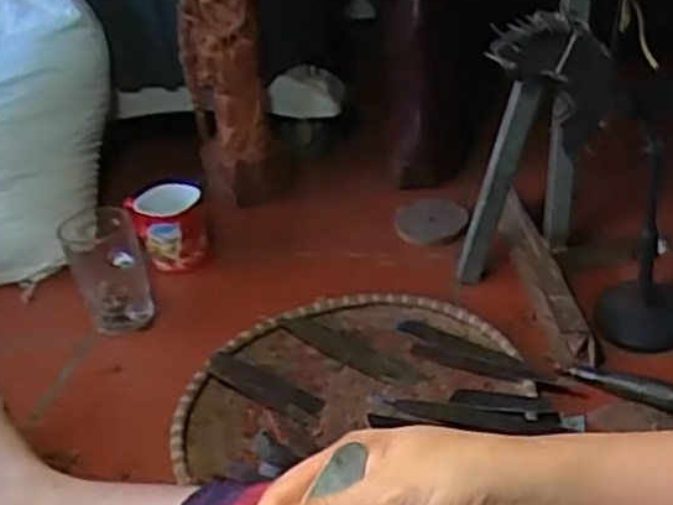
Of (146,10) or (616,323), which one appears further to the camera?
(146,10)

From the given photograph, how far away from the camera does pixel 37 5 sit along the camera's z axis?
1134 millimetres

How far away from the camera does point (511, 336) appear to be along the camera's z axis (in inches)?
34.79

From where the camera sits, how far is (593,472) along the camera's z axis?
1.118 ft

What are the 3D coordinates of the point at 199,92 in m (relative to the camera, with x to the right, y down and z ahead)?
(-0.182, -0.223, 1.160)

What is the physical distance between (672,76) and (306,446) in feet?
1.983

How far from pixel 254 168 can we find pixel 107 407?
412 mm

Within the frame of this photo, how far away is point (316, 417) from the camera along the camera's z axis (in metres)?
0.832

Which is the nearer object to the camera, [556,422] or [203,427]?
[556,422]

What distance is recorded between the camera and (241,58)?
3.666 feet

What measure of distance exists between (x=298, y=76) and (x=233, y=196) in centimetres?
20.0

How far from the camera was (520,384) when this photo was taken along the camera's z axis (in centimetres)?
79.7

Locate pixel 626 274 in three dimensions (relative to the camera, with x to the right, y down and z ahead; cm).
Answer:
(36.3, 2.9, 97.1)

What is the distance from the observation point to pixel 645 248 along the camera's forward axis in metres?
0.817

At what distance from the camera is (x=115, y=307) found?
0.984 m

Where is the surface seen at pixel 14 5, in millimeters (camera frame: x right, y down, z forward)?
(-412, -326, 1138)

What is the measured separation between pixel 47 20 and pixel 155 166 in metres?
0.287

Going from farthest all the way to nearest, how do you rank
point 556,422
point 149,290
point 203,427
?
1. point 149,290
2. point 203,427
3. point 556,422

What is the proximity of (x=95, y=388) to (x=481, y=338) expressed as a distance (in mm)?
412

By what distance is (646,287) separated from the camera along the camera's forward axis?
84.8cm

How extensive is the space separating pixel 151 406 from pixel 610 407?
468 mm

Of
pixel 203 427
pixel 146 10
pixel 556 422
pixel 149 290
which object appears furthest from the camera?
pixel 146 10

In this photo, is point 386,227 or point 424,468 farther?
point 386,227
